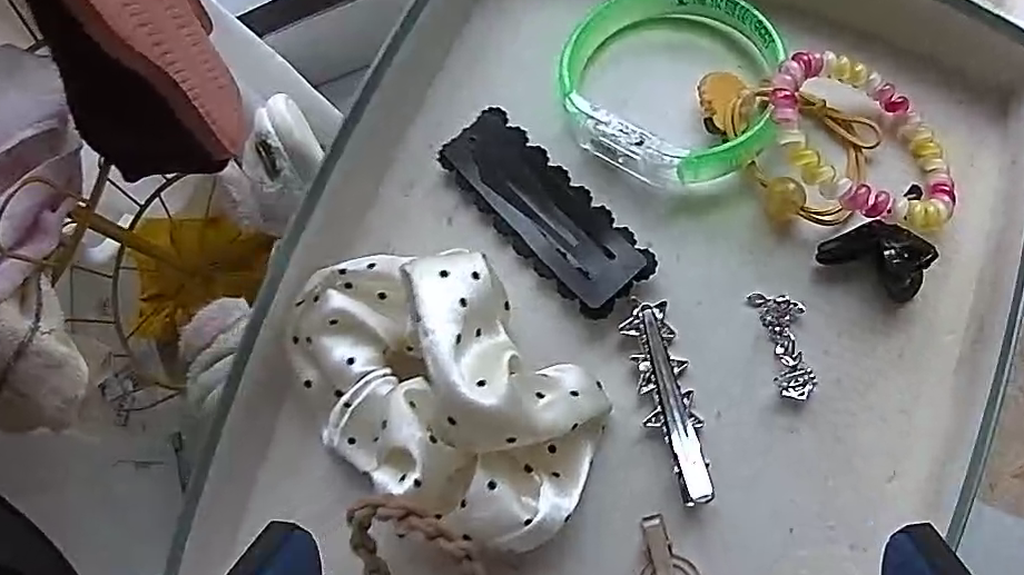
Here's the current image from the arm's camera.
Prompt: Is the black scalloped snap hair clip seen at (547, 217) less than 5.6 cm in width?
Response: Yes

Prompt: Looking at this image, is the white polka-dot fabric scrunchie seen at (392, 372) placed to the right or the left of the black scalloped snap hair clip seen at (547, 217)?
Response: left

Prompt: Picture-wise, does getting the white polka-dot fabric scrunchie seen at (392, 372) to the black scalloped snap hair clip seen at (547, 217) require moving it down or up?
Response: up

